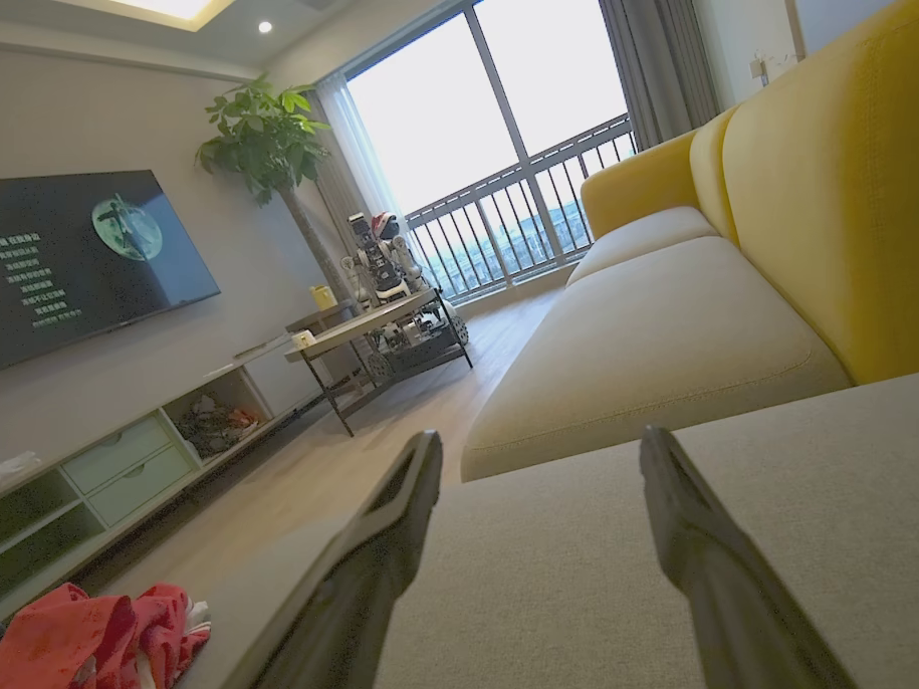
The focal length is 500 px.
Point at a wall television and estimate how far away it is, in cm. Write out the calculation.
Location: (39, 262)
Opposite edges: (22, 178), (79, 341)
Size in pixels = √((79 - 22)² + (341 - 178)²) = 173 px
True size ≈ 69.7 cm
Distance = focal length × true size / size in pixels = 500 × 69.7 / 173 = 201.4 cm
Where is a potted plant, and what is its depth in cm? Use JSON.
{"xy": [265, 131], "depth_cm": 276.3}
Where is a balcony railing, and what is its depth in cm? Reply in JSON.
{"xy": [523, 221], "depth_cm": 350.2}
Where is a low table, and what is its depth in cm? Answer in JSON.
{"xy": [372, 320], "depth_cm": 205.4}
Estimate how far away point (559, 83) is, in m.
3.146
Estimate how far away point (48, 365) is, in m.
1.863
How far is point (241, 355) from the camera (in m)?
2.512
